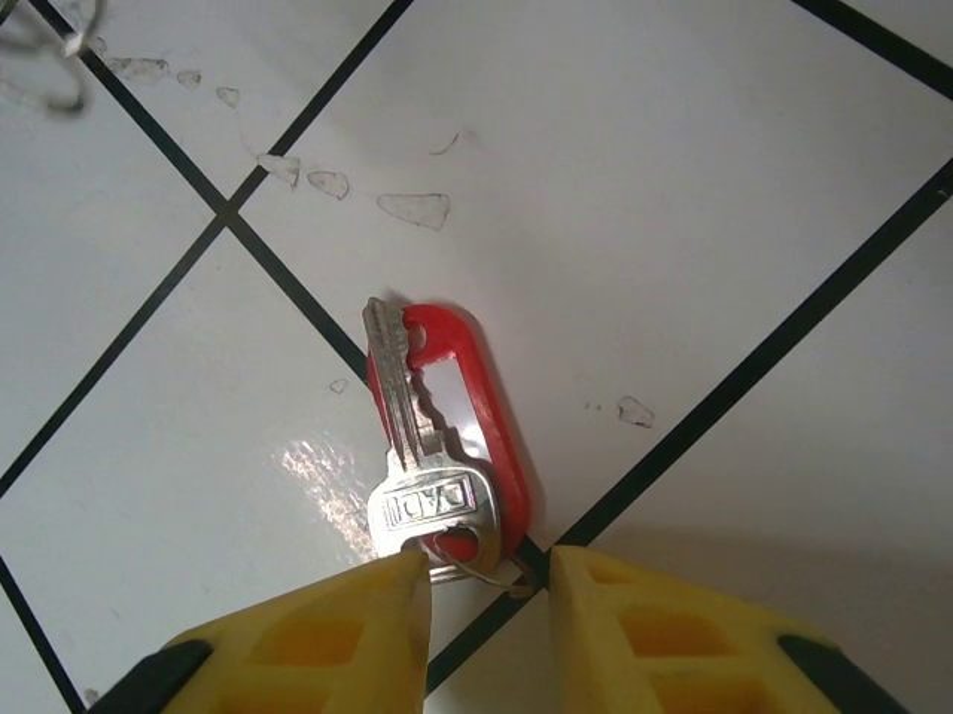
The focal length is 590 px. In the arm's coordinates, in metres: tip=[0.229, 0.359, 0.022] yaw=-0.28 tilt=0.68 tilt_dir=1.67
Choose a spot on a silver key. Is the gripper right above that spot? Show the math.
Silver key: pixel (432, 494)
Going straight down, the gripper lands at: (504, 569)
Gap right in the image: about -0.013 m
Gap up in the image: about 0.013 m
Image right, in the arm's axes = (cos(yaw), sin(yaw)) = (cos(-0.28), sin(-0.28)) = (0.961, -0.276)
Image up, in the arm's axes = (-sin(yaw), cos(yaw)) = (0.276, 0.961)
Move = gap right * image right + gap up * image up = -0.013 * (0.961, -0.276) + 0.013 * (0.276, 0.961) = (-0.009, 0.016) m
Target = tip + move = (0.229, 0.359) + (-0.009, 0.016) = (0.220, 0.375) m
Length of the move = sqrt((-0.009)^2 + 0.016^2) = 0.018 m
Lined up (within 0.02 m)? 0.018 < 0.02, so yes
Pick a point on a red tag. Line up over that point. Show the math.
Red tag: pixel (451, 341)
Going straight down, the gripper lands at: (504, 569)
Gap right in the image: about -0.008 m
Gap up in the image: about 0.040 m
Image right, in the arm's axes = (cos(yaw), sin(yaw)) = (cos(-0.28), sin(-0.28)) = (0.961, -0.276)
Image up, in the arm's axes = (-sin(yaw), cos(yaw)) = (0.276, 0.961)
Move = gap right * image right + gap up * image up = -0.008 * (0.961, -0.276) + 0.040 * (0.276, 0.961) = (0.003, 0.041) m
Target = tip + move = (0.229, 0.359) + (0.003, 0.041) = (0.232, 0.400) m
Length of the move = sqrt(0.003^2 + 0.041^2) = 0.041 m
Lined up before moving (within 0.02 m)? 0.041 >= 0.02, so no
